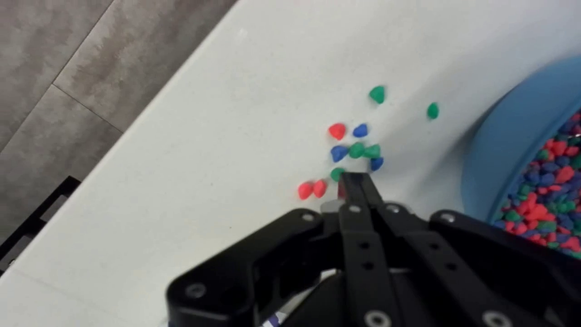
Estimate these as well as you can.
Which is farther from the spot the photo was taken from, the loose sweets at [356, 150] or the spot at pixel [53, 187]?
The spot at pixel [53, 187].

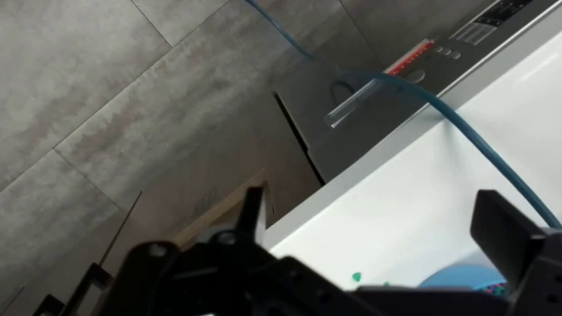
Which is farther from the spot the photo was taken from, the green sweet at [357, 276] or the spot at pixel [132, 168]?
The spot at pixel [132, 168].

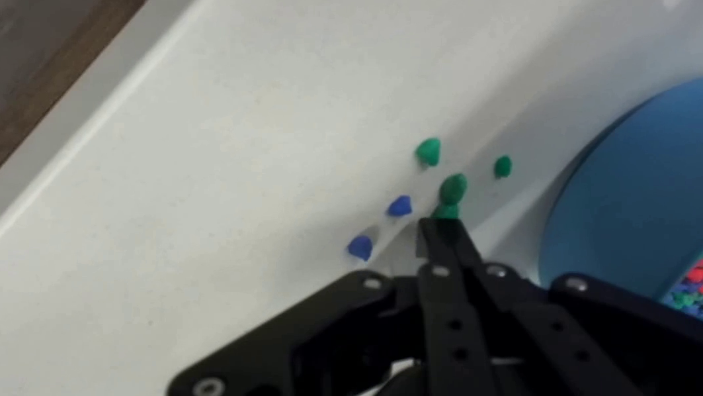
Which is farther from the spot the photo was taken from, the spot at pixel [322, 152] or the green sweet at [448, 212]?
The green sweet at [448, 212].

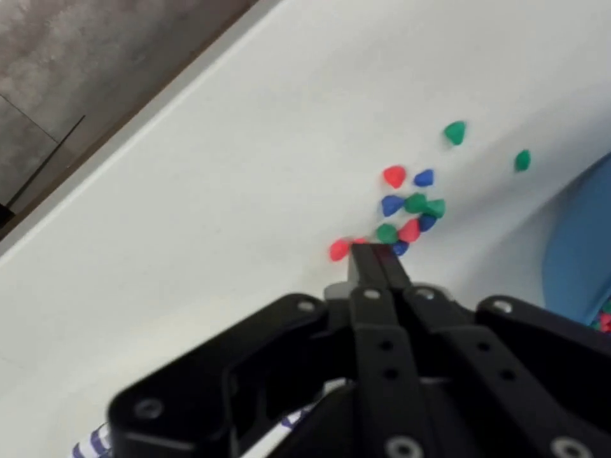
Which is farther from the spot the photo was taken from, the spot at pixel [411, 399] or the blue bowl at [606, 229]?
The blue bowl at [606, 229].

